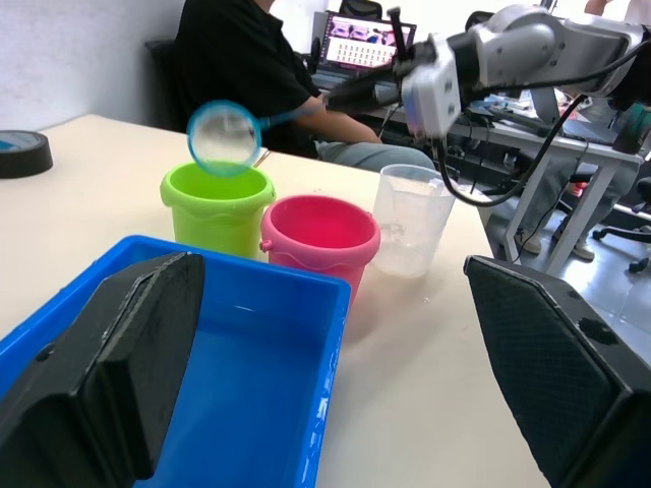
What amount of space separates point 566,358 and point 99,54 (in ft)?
3.36

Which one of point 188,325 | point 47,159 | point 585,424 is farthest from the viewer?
point 47,159

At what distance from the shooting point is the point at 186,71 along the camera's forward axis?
956mm

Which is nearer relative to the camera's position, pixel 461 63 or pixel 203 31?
pixel 461 63

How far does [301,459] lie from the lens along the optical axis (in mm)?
188

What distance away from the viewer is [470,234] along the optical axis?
0.54 metres

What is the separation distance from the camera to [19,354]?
0.23 m

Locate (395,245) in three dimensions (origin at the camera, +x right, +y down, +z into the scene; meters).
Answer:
(0.084, -0.002, 0.449)

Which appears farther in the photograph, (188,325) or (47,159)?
(47,159)

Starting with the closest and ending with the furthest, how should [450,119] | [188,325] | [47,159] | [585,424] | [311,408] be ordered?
[585,424], [188,325], [311,408], [450,119], [47,159]

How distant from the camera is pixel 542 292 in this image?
0.246 ft

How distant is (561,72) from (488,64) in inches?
2.77

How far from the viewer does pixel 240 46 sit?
3.033ft

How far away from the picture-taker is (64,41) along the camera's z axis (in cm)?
75.6

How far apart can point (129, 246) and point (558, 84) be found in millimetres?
393

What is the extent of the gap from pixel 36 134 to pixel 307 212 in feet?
1.57

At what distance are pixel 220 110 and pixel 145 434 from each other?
1.254ft

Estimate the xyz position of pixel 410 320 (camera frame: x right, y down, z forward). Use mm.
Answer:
(88, 71, 389)

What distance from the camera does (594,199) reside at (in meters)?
1.08

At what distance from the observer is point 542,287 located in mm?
76

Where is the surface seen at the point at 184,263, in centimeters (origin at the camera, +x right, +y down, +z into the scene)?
(-3.0, 0.4, 8.9)

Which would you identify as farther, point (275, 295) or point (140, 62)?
point (140, 62)

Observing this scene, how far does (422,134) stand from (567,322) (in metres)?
0.26
